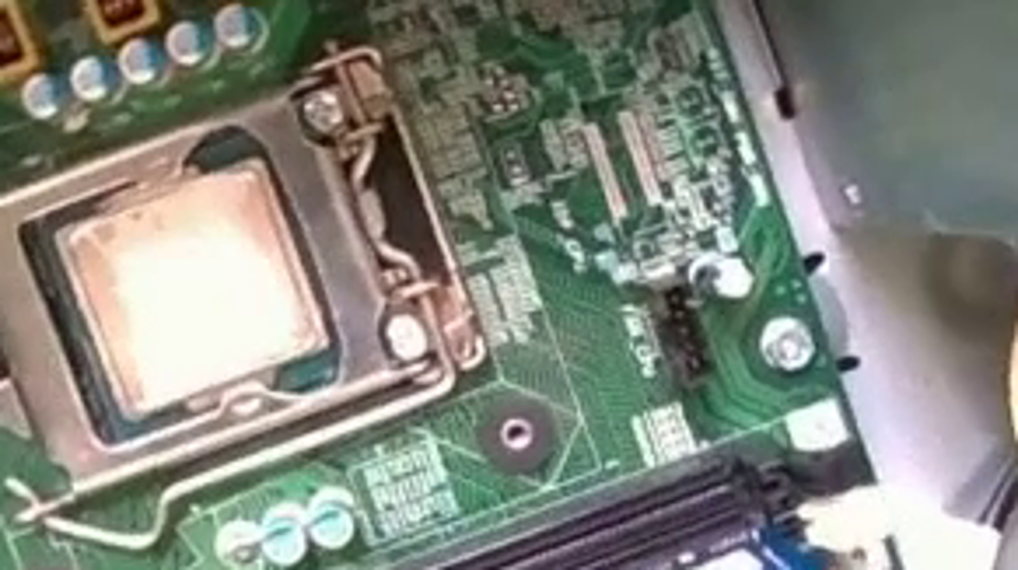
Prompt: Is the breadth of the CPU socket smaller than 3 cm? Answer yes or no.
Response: No.

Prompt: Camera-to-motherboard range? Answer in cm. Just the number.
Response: 20

